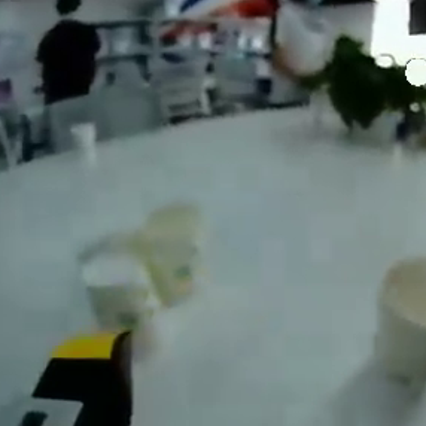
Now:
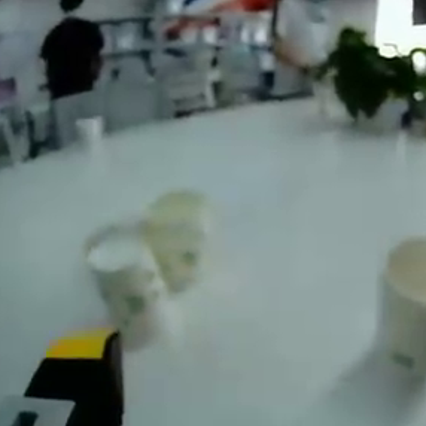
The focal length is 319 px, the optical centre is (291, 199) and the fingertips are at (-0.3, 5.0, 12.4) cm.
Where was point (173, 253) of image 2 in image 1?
[167, 269]
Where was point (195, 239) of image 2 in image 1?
[190, 253]
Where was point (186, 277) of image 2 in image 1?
[181, 292]
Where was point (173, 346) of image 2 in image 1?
[169, 360]
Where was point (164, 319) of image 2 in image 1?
[159, 334]
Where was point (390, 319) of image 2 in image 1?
[387, 338]
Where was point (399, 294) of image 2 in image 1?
[397, 315]
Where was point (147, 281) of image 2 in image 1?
[142, 297]
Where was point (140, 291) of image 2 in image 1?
[134, 307]
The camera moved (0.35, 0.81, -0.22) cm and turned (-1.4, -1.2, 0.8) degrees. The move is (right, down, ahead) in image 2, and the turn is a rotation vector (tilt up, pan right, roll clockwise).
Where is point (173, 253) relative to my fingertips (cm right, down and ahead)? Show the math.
In image 1: (167, 269)
Lens distortion: too large to triangulate
Estimated depth ≈ 28.9 cm
Right of the camera ≈ -11.4 cm
Down from the camera ≈ 5.2 cm
Offset = (right, down, depth) − fingertips = (-11.4, 5.2, 28.9) − (-0.3, 5.0, 12.4) = (-11.1, 0.2, 16.5) cm
Would closing now pinch that exact spot? no
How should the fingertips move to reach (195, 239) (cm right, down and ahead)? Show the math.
In image 1: (190, 253)
Lens distortion: small
Corrected for the turn = (190, 253) rotated by (1.4, 1.2, -0.8) degrees = (198, 246)
Disparity in y = 246 − 239 = 7 px, too small to triangulate
Estimated depth ≈ 29.7 cm
Right of the camera ≈ -9.3 cm
Down from the camera ≈ 3.8 cm
Offset = (right, down, depth) − fingertips = (-9.3, 3.8, 29.7) − (-0.3, 5.0, 12.4) = (-9.0, -1.2, 17.3) cm
Would closing now pinch that exact spot? no
